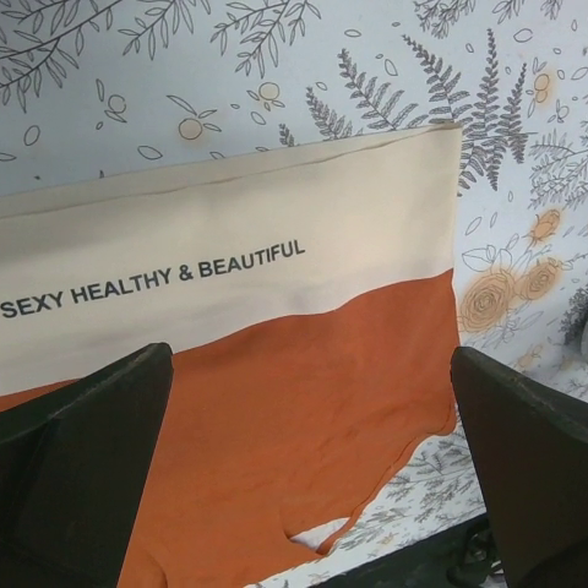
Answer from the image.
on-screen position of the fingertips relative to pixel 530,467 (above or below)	above
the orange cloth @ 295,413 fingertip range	13.0 cm
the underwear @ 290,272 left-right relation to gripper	left
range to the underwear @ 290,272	22.8 cm
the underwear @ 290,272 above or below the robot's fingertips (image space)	above
